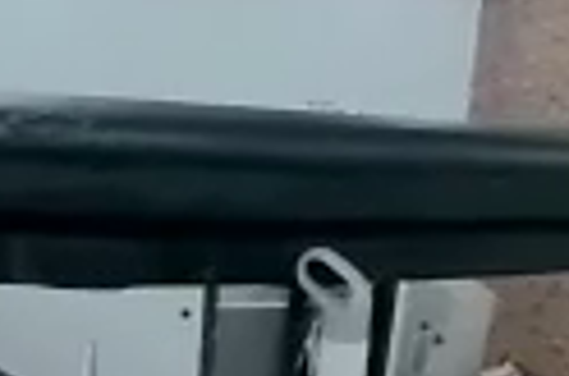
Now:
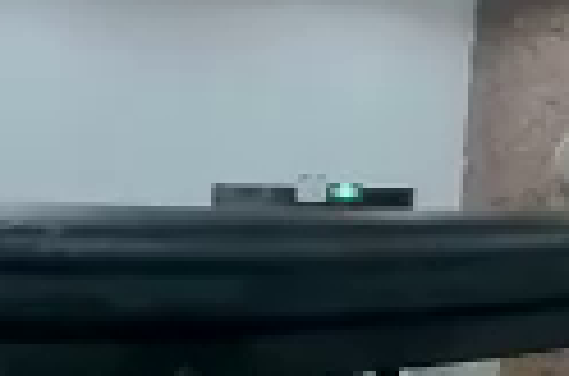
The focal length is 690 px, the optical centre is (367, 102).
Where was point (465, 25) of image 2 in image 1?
out of view
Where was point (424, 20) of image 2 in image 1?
out of view
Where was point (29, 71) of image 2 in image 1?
out of view
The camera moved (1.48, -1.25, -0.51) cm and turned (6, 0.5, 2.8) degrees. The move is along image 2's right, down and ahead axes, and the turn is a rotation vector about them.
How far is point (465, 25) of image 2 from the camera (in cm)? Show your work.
Match in image 1: out of view, so can't triangulate
Depth by eye ≈ 648.1 cm
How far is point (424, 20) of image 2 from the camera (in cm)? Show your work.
Match in image 1: out of view, so can't triangulate
Depth by eye ≈ 628.9 cm
